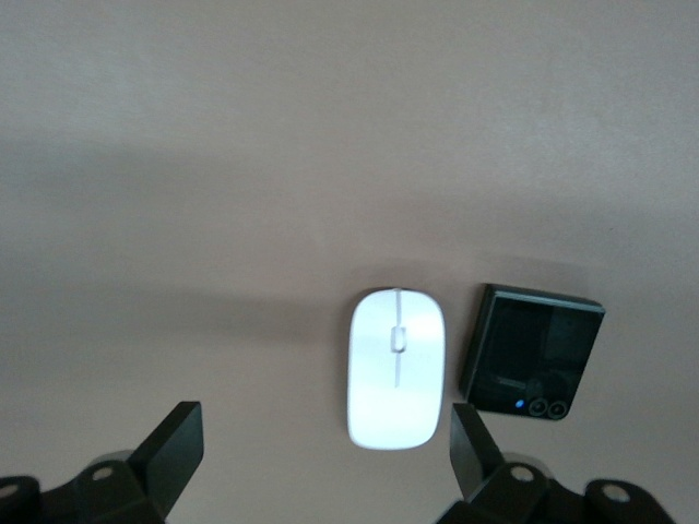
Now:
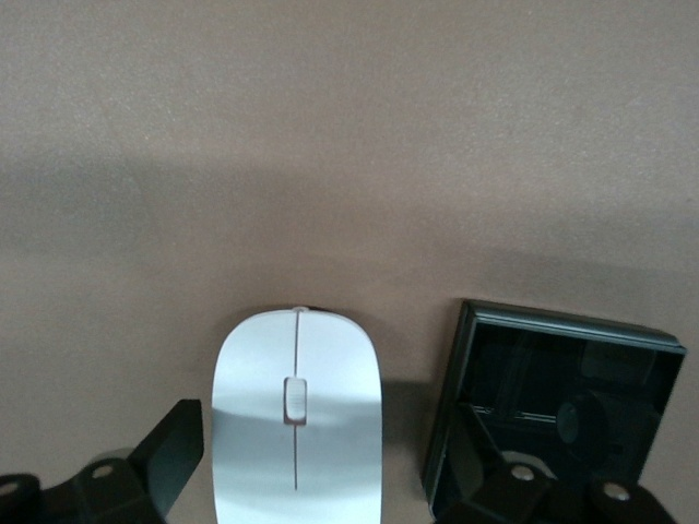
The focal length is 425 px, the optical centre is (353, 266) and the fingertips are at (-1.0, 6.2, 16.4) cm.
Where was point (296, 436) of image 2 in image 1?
[398, 358]
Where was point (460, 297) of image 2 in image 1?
[484, 282]
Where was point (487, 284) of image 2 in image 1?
[500, 275]
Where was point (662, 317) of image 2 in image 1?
[595, 293]
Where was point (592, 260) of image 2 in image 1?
[558, 260]
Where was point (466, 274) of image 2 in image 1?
[489, 268]
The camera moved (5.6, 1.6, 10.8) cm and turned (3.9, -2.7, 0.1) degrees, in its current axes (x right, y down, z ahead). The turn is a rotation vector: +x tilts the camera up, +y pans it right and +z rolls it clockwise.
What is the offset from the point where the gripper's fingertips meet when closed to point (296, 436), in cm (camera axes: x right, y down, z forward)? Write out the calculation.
Match in image 1: (398, 358)
Lens distortion: small
With the camera's turn undone = (398, 358) rotated by (-3.9, 2.7, -0.1) degrees = (420, 389)
Parallax in x = 420 - 296 = 124 px
Pixels from centre = 420 - 353 = 67 px
Depth = (focal length × move right - pixels from centre × move ahead) / parallax = (425 × 5.6 - 67 × 10.8) / 124 = (2380 - 723.6) / 124 = 1656.4 / 124 = 13.4 cm
Right of the camera = (x - centre x) × depth / focal length = (296 - 353) × 13.4 / 425 = -1.8 cm
Down from the camera = (y - centre y) × depth / focal length = (436 - 266) × 13.4 / 425 = 5.4 cm
Offset = (right, down, depth) - fingertips = (-1.8, 5.4, 13.4) - (-1.0, 6.2, 16.4) = (-0.8, -0.8, -3.0) cm
Is that point where the fingertips would close? maybe
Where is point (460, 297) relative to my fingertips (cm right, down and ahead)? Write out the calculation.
Match in image 1: (484, 282)
Lens distortion: small
With the camera's turn undone = (484, 282) rotated by (-3.9, 2.7, -0.1) degrees = (507, 311)
Parallax in x = 507 - 460 = 47 px
Pixels from centre = 507 - 353 = 154 px
Depth = (focal length × move right - pixels from centre × move ahead) / parallax = (425 × 5.6 - 154 × 10.8) / 47 = (2380 - 1663.2) / 47 = 716.8 / 47 = 15.3 cm
Right of the camera = (x - centre x) × depth / focal length = (460 - 353) × 15.3 / 425 = 3.9 cm
Down from the camera = (y - centre y) × depth / focal length = (297 - 266) × 15.3 / 425 = 1.1 cm
Offset = (right, down, depth) - fingertips = (3.9, 1.1, 15.3) - (-1.0, 6.2, 16.4) = (4.9, -5.1, -1.1) cm
Is that point where the fingertips would close? no
